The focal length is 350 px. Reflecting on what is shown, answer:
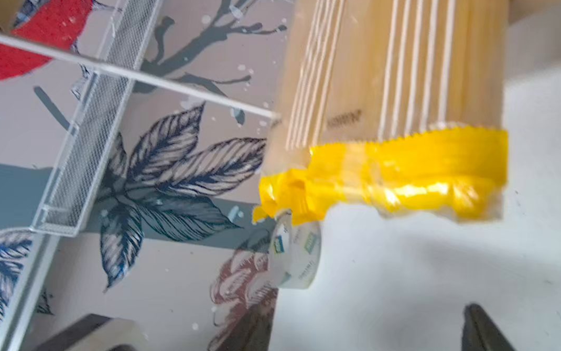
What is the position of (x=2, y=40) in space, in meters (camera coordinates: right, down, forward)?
(-0.132, -0.065, 0.203)

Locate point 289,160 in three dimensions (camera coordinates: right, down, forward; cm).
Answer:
(0.6, -0.7, 17.9)

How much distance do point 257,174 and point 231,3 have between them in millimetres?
349

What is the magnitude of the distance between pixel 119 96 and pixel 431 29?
2.122 ft

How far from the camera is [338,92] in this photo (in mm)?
138

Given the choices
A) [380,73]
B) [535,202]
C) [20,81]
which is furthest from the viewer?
[20,81]

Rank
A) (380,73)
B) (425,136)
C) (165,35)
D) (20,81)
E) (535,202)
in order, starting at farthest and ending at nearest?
1. (165,35)
2. (20,81)
3. (535,202)
4. (380,73)
5. (425,136)

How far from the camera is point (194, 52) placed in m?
0.74

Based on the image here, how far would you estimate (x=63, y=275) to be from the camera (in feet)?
2.23

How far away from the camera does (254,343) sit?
92mm

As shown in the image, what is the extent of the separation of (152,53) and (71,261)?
13.87 inches

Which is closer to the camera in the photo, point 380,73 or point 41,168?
point 380,73

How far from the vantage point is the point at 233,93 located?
2.510 ft

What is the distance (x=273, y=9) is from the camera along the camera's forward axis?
793 millimetres

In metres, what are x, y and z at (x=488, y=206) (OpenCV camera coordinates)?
(0.051, 0.008, 0.080)

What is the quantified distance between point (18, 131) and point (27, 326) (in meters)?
0.27

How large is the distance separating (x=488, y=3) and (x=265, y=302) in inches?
28.74

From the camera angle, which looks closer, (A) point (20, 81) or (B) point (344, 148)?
(B) point (344, 148)

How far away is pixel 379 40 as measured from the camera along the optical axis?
116 millimetres

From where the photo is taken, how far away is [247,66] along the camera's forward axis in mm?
773

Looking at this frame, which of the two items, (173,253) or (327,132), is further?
(173,253)

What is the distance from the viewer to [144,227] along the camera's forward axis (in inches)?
28.04

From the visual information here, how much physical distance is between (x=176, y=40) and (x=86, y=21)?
144 millimetres
